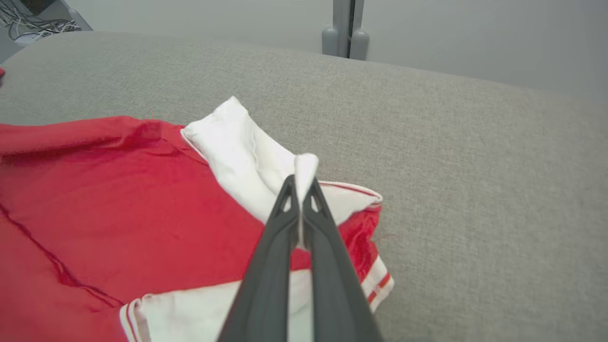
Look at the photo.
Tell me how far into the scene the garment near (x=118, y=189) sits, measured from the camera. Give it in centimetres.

20.8 centimeters

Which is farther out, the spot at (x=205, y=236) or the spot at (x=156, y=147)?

the spot at (x=156, y=147)

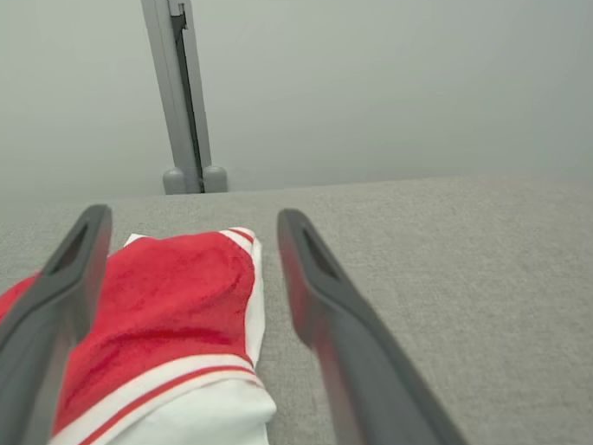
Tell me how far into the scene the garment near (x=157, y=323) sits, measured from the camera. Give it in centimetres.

20.7 centimeters

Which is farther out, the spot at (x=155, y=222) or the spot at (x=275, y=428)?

the spot at (x=155, y=222)

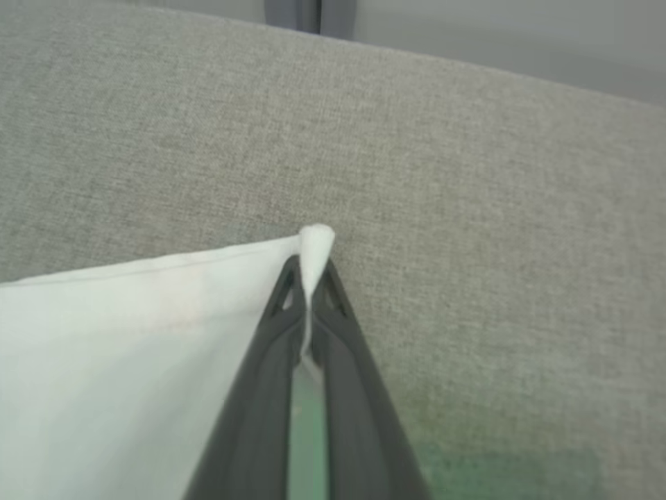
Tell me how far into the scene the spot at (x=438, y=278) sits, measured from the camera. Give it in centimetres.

11.5 centimeters

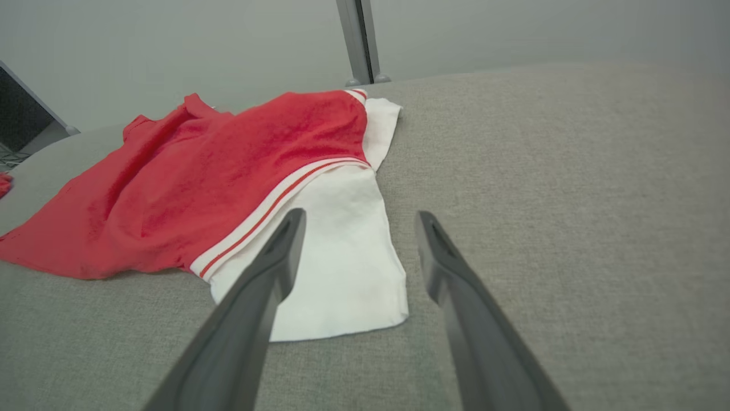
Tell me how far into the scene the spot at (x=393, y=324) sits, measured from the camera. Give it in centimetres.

15.2 centimeters

